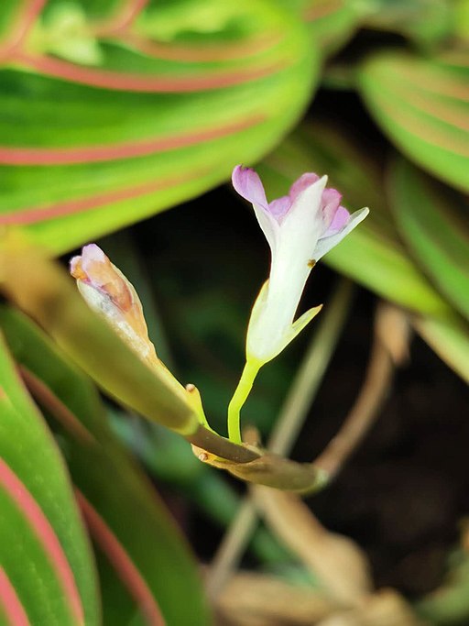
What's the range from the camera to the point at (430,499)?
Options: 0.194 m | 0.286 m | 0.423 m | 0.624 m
0.194 m
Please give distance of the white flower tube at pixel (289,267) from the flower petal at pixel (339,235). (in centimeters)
0.6 cm
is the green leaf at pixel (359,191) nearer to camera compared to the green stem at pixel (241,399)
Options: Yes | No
No
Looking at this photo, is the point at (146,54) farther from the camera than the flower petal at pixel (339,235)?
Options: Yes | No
Yes
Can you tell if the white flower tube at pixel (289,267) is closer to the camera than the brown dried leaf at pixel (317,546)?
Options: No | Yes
Yes
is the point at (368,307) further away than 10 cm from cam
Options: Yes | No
Yes
